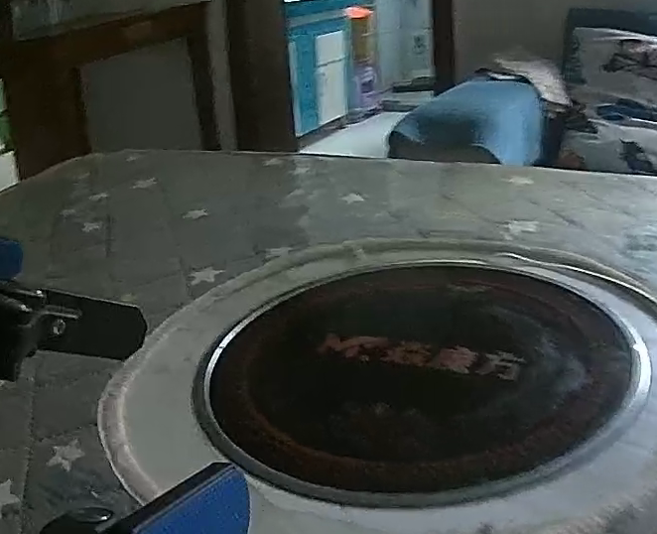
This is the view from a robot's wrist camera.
(1) Estimate the camera's range to the spot at x=614, y=353.
(a) 0.37 m (b) 0.19 m
Solution: (a)
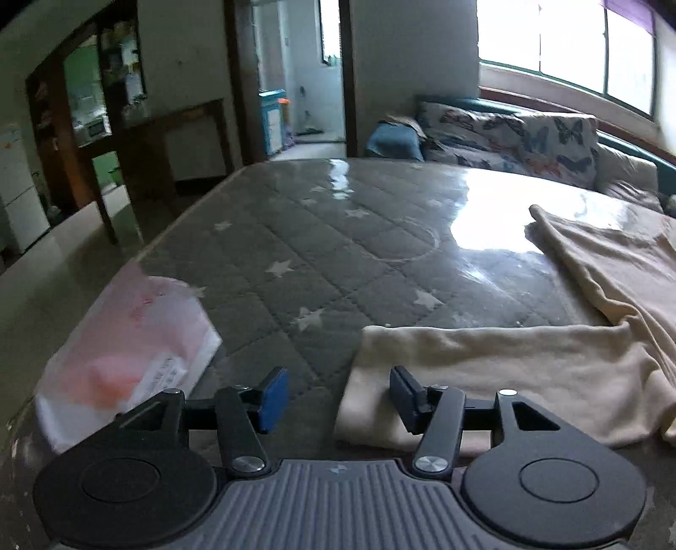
(2) Estimate the camera's range to the spot at x=318, y=418.
(a) 0.33 m (b) 0.17 m
Solution: (b)
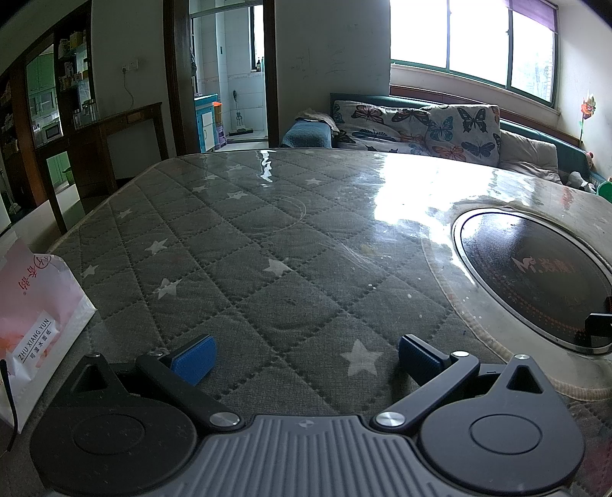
(3) Estimate the camera's range to the spot at x=202, y=55.
(a) 2.95 m (b) 0.76 m (c) 1.50 m (d) 5.80 m
Solution: (a)
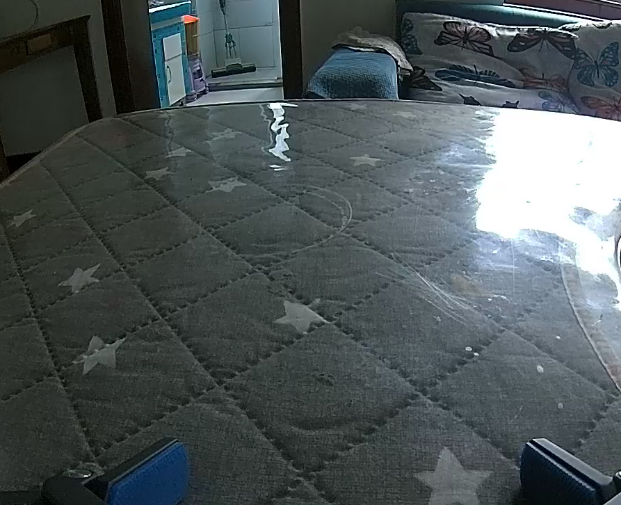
(4) Estimate the camera's range to the spot at x=259, y=321.
(a) 0.13 m (b) 0.22 m
Solution: (b)
